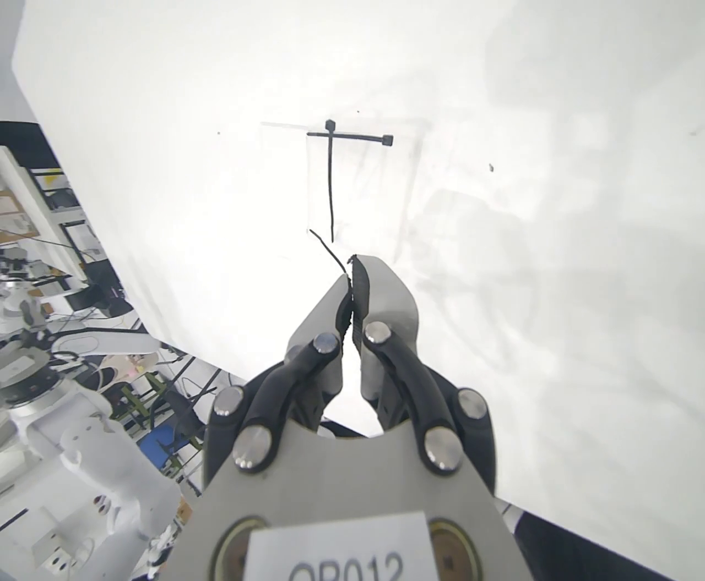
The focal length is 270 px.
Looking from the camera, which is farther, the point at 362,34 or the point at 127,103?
the point at 127,103

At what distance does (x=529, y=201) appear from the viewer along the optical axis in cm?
13.7

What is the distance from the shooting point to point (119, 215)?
0.44 m

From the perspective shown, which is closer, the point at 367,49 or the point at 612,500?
the point at 367,49

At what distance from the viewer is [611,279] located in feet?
0.43

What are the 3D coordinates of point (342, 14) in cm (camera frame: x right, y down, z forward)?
(-0.8, -15.6, 14.6)

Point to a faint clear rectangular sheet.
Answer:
(408, 182)

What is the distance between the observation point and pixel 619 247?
125mm

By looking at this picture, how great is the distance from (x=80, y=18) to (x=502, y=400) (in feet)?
1.95

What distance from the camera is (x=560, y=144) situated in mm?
122

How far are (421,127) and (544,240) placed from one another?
0.320ft

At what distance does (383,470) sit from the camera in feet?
0.20

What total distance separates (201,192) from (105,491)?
65.4cm

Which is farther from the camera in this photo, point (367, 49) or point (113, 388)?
point (113, 388)

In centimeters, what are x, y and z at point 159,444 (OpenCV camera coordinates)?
(-163.1, 138.1, 201.1)

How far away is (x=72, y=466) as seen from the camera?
1.421 feet

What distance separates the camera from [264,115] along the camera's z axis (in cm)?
20.3

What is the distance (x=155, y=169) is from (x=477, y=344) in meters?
0.43
